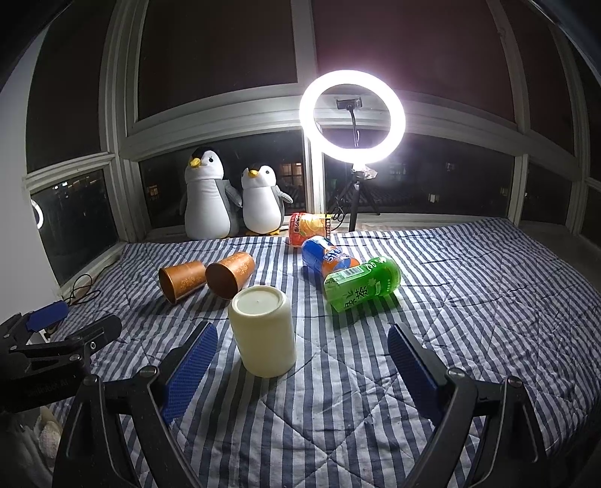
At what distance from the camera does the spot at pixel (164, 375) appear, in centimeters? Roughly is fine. ~7 cm
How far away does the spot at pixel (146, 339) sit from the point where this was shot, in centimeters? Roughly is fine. ~31 cm
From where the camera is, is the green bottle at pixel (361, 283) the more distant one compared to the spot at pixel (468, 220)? no
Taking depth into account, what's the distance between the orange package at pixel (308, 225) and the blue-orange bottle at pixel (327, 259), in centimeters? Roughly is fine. ~15 cm
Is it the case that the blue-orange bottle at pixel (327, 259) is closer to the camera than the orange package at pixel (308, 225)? yes
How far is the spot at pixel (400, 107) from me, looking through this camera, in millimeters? ~393 mm
